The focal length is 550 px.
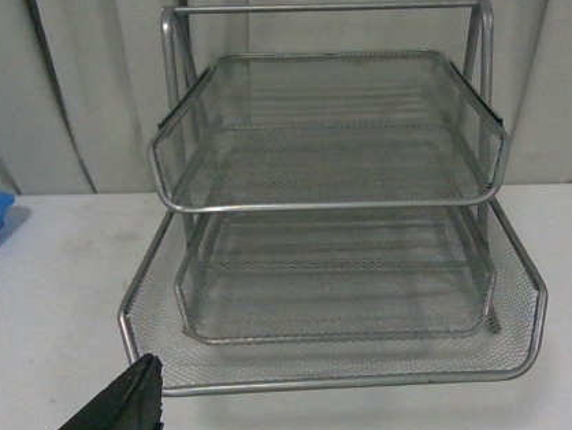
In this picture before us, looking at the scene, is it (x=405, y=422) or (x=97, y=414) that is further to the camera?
(x=405, y=422)

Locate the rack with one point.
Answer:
(333,201)

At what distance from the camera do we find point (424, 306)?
1.708ft

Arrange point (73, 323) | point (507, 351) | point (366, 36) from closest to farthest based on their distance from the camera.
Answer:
point (507, 351) < point (73, 323) < point (366, 36)

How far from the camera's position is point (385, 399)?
0.425 m

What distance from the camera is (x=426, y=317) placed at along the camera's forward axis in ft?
1.661

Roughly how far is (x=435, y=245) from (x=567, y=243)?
15.3 cm

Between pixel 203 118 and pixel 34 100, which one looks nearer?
pixel 203 118

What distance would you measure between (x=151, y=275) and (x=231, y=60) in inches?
14.04

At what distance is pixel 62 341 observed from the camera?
51.7 cm

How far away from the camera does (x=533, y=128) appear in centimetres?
68.6

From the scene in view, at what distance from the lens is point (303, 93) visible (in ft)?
2.265

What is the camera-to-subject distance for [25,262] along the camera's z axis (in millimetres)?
643

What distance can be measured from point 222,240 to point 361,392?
27.7 cm

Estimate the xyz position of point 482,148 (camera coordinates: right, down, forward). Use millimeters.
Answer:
(158, -53, 429)

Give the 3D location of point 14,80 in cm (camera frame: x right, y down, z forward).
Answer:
(-33.1, -16.4, 68.9)

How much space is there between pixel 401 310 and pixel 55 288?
0.366 m

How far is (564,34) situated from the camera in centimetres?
61.9
